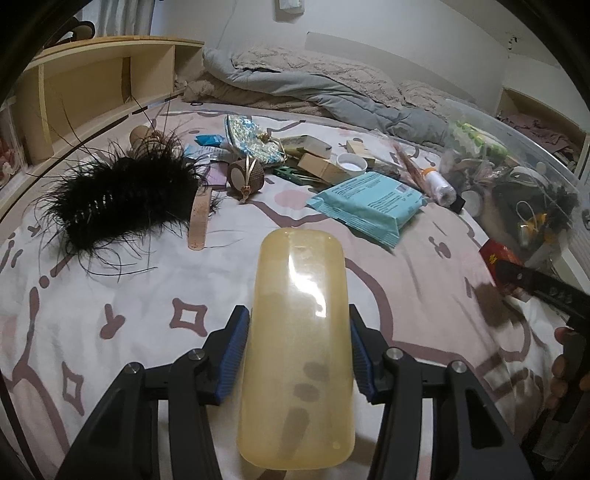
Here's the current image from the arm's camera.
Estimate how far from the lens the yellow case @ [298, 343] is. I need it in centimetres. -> 9.6 cm.
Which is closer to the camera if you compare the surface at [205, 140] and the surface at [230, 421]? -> The surface at [230, 421].
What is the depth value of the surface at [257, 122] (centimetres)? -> 44.7 cm.
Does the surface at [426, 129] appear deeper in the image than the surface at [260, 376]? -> Yep.
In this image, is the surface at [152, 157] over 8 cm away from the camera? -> Yep.
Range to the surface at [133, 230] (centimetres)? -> 17.5 cm.
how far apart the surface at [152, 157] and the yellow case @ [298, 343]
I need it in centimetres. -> 20.5 cm.
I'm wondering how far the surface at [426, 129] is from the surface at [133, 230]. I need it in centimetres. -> 95.8 cm.
